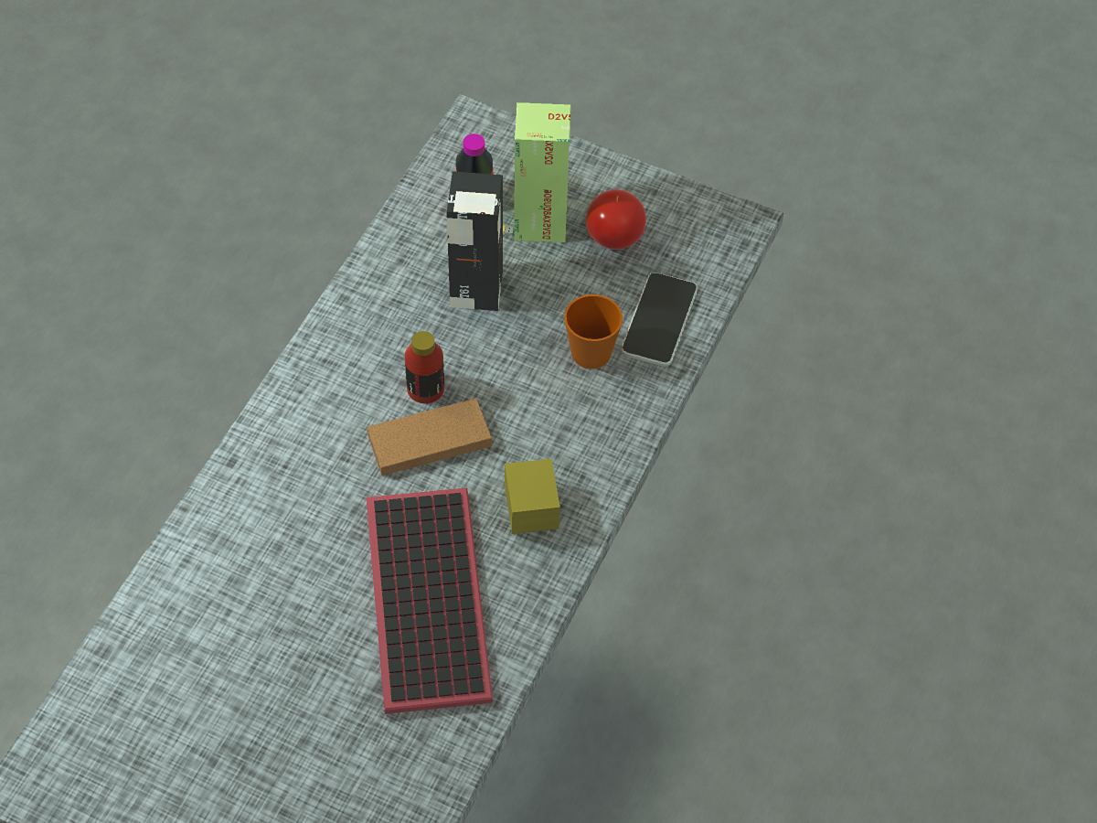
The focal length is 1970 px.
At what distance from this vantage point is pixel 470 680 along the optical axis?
2373 mm

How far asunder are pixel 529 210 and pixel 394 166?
123.6 cm

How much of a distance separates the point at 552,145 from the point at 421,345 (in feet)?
1.062

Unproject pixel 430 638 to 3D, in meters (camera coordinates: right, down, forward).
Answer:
(-0.144, 0.277, 2.404)

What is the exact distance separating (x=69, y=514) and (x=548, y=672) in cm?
88.9

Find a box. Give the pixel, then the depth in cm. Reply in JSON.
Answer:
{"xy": [475, 240], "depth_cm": 258.8}

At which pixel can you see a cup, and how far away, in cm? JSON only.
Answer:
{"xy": [592, 329], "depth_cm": 267.4}

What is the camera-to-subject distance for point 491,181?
257.3cm

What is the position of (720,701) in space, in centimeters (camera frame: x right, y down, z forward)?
(28.5, 48.1, 326.6)

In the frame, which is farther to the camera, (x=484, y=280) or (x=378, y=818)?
(x=484, y=280)

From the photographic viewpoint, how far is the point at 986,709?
10.722 feet

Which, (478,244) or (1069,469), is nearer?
(478,244)

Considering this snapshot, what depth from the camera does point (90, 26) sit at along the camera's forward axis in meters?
4.115

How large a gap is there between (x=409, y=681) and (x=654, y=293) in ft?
2.225

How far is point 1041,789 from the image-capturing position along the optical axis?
3189 millimetres

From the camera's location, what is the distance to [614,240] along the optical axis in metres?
2.727

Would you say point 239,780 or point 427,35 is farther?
point 427,35

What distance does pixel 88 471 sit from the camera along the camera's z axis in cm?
349.6

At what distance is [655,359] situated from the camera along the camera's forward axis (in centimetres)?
265.8
